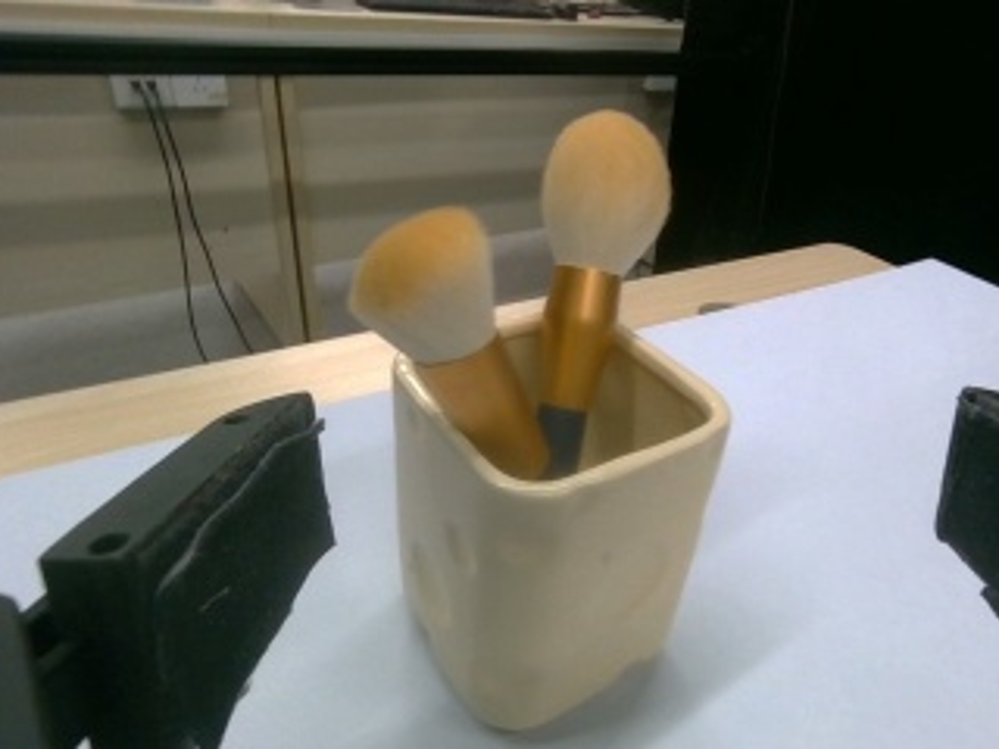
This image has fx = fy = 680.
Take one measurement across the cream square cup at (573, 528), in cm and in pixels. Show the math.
True size ~ 10.0 cm
Opposite edges: (399, 550), (700, 513)
Size in pixels = sqrt((700 - 399)**2 + (550 - 513)**2) = 303 px
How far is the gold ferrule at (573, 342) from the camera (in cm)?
21.4
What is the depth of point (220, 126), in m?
1.21
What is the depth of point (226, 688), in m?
0.07
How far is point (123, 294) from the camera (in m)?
1.23
